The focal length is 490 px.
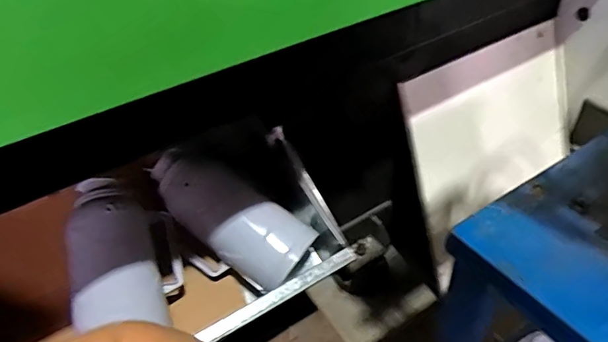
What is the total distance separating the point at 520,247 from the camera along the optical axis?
1.906ft

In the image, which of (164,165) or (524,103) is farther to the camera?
(524,103)

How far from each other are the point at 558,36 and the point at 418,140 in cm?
53.8

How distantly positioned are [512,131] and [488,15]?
41.0 centimetres

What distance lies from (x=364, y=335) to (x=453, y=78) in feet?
2.171

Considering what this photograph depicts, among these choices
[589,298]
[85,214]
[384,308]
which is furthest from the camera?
[384,308]

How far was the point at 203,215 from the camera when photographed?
102.3 centimetres

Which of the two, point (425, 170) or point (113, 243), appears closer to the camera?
point (113, 243)

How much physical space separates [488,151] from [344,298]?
1.767 ft

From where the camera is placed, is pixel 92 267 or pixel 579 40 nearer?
pixel 92 267

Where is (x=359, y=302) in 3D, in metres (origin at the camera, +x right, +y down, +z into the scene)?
(0.149, 0.352, 1.309)

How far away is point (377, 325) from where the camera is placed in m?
1.254

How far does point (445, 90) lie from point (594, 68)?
44.2 centimetres

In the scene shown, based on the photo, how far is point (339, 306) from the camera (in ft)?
4.244

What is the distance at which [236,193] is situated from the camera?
1.010 metres

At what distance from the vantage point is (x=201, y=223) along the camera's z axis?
103.3cm

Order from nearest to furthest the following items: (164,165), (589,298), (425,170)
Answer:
1. (589,298)
2. (164,165)
3. (425,170)

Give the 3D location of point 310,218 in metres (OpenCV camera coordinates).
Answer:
(0.014, 0.106, 1.089)

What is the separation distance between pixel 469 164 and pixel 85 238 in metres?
0.897

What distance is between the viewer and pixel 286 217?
951mm

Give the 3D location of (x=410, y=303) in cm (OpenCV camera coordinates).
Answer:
(27.9, 34.8, 128.8)

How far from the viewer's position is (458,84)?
1.161m

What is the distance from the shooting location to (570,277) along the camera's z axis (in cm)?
55.3
